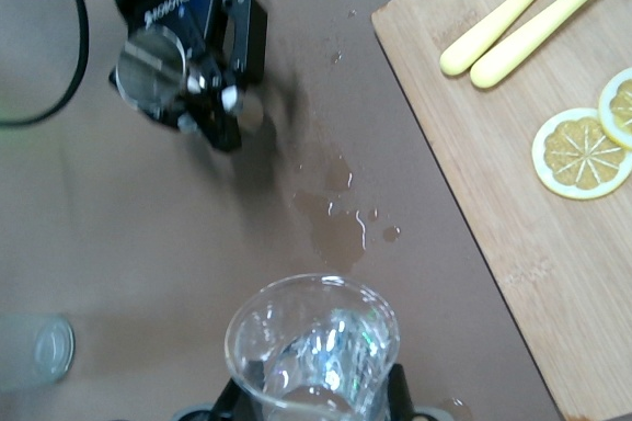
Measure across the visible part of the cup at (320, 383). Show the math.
Actual size: about 4.9 cm
Endpoints: (237, 383), (386, 383)
Apparent size = 386 - 237 = 149 px
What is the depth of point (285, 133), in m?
0.375
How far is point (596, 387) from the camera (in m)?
0.243
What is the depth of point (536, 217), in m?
0.270
